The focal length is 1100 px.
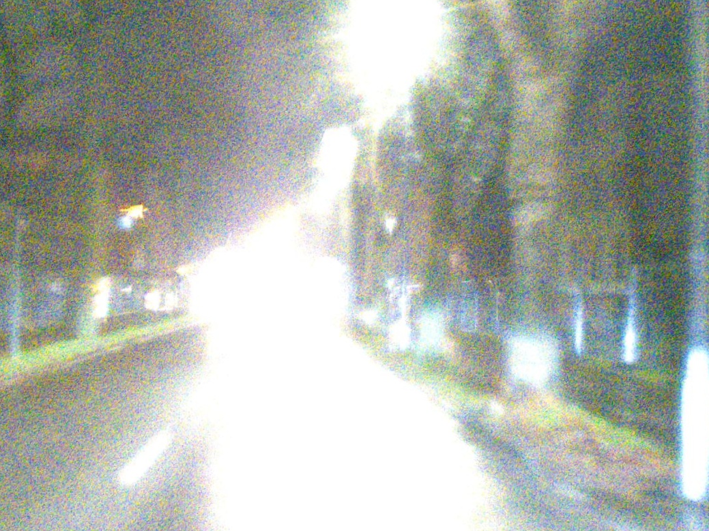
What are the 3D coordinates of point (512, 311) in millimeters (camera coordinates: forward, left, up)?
(13640, -1937, -535)

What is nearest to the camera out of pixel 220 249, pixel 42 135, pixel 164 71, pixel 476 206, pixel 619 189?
pixel 42 135

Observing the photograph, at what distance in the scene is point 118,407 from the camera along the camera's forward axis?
14103 mm

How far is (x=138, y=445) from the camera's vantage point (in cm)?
1047

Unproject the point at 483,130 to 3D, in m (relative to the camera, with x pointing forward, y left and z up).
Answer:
(23.29, -2.70, 2.70)

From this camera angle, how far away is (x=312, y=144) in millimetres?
60112

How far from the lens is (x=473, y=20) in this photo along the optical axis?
45.2 feet

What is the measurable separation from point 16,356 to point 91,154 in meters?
8.52

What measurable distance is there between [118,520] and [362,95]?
102ft

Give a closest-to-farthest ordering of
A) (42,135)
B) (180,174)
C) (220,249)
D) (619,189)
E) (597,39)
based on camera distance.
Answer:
1. (597,39)
2. (42,135)
3. (619,189)
4. (180,174)
5. (220,249)

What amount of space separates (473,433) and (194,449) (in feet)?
10.9

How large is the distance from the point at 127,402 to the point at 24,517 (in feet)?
26.6

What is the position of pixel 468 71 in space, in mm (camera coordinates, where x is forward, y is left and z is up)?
(23924, -2456, 3999)

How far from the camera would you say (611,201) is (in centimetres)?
5299

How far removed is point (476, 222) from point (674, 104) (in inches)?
1152

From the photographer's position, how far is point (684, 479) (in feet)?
28.7

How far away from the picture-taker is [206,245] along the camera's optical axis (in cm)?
7023

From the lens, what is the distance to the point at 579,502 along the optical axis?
8.34 metres

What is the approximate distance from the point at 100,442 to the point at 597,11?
7869 mm

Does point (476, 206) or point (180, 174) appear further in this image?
point (180, 174)

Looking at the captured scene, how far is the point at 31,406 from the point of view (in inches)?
556

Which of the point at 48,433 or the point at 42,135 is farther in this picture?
the point at 42,135

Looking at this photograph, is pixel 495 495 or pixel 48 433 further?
pixel 48 433
